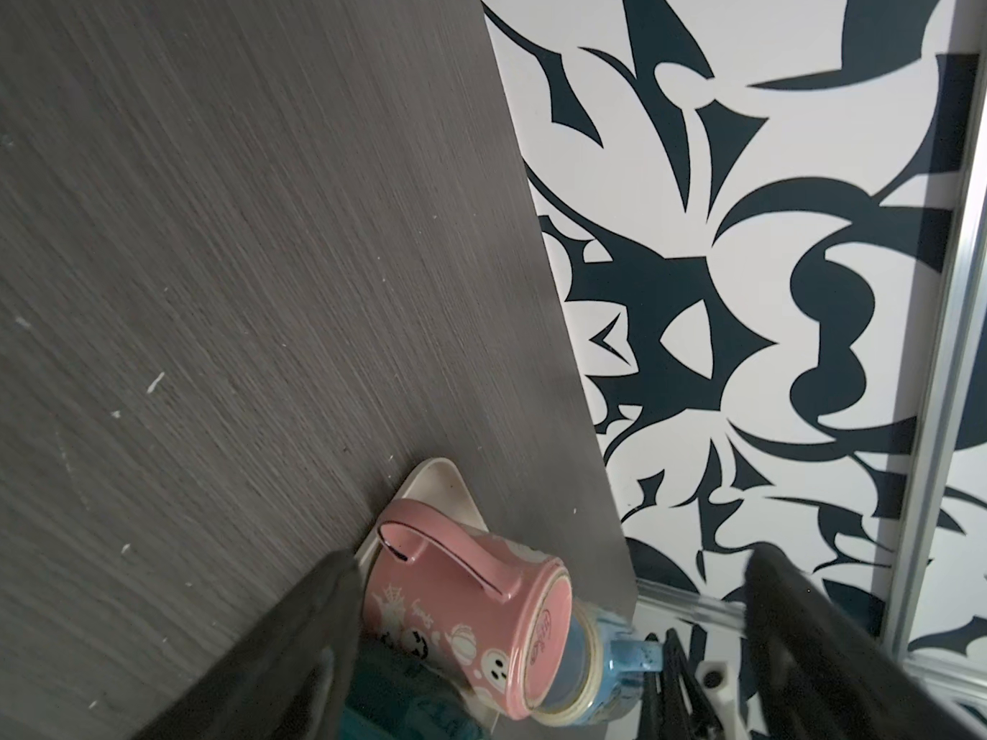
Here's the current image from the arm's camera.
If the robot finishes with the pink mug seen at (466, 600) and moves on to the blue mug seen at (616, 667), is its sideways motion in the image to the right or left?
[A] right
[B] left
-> [A] right
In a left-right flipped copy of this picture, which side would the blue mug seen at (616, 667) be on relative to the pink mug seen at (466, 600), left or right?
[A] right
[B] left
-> [B] left
